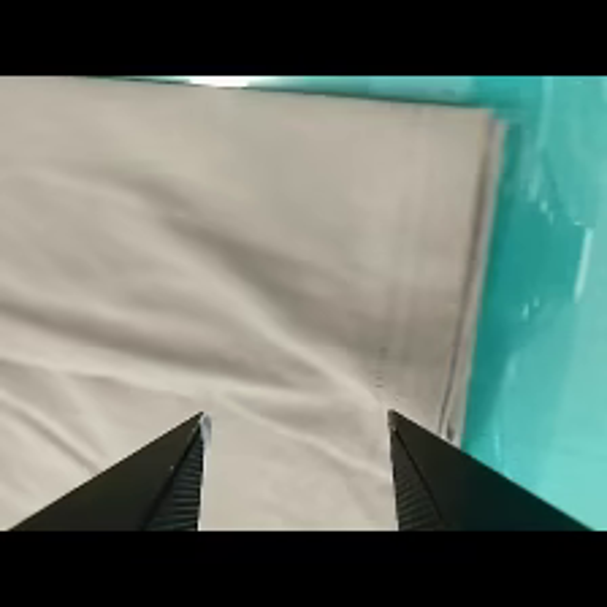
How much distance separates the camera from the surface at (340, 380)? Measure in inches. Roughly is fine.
around 9 inches

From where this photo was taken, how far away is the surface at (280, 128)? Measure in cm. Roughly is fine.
around 21 centimetres

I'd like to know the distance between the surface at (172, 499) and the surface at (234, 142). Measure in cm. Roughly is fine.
around 13 centimetres

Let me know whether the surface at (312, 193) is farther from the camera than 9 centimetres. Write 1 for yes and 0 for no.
1

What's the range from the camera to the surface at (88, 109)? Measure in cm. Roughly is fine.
around 23 centimetres

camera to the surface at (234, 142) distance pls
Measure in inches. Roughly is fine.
around 9 inches

